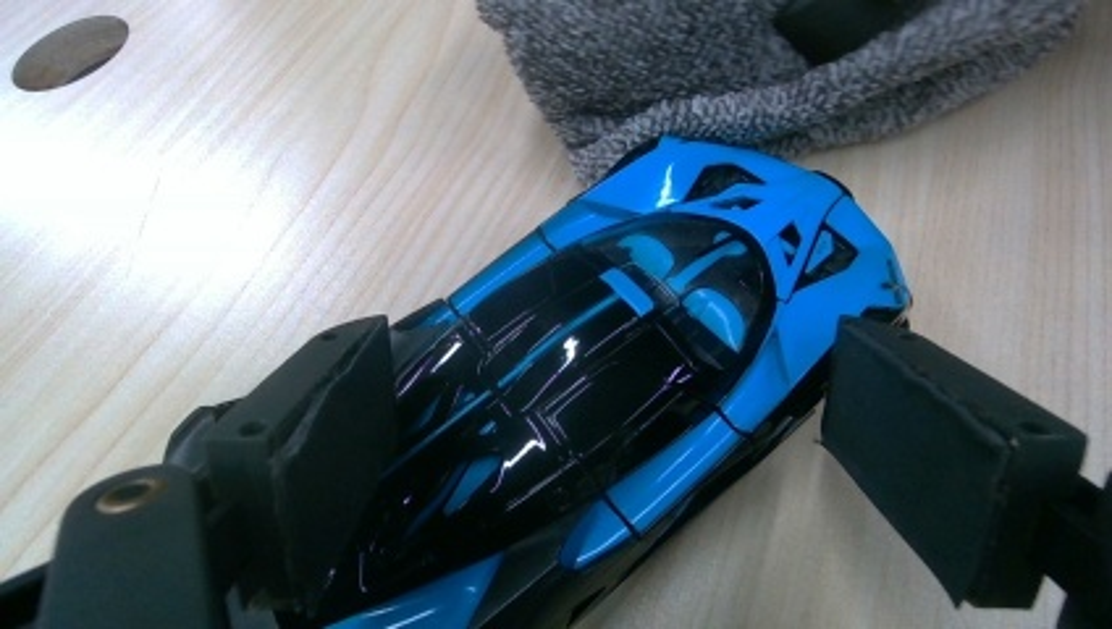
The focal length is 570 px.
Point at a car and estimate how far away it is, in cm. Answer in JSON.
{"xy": [612, 373], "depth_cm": 9.5}
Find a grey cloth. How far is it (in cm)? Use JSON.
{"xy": [638, 69], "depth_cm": 13.4}
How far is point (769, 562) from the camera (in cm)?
10.8
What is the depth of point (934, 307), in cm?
12.8
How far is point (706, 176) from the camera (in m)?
0.127
